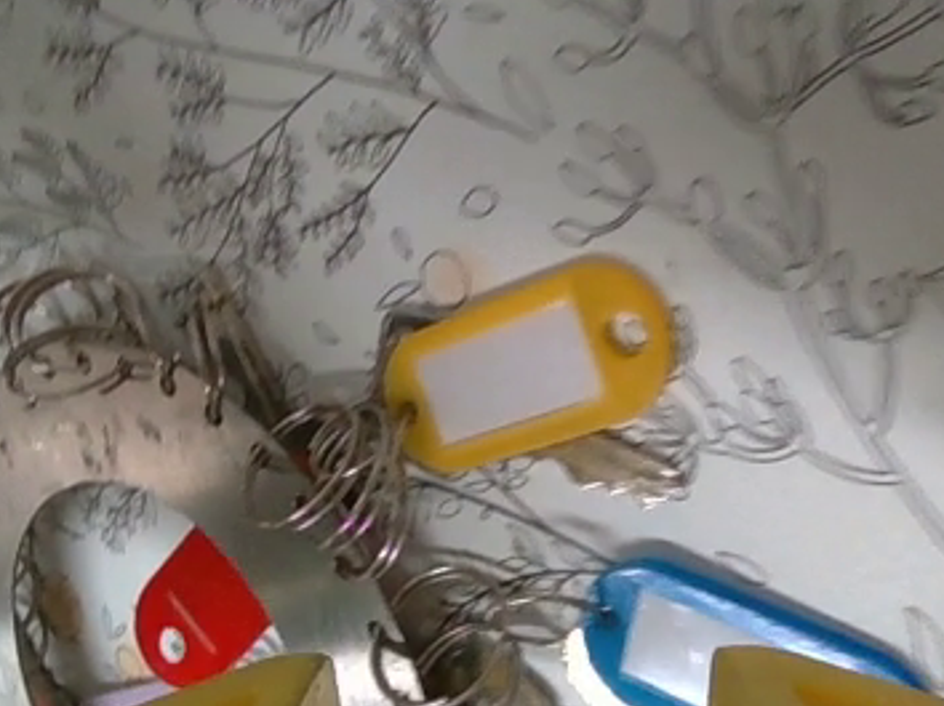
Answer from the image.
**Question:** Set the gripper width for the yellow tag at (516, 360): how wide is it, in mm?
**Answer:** Maybe 25 millimeters.

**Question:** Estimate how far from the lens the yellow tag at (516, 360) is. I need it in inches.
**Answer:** It's 5.9 inches away.

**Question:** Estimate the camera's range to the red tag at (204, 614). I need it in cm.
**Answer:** Approximately 18.2 centimeters.

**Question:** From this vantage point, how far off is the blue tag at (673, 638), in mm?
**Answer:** 142 millimeters from the camera.

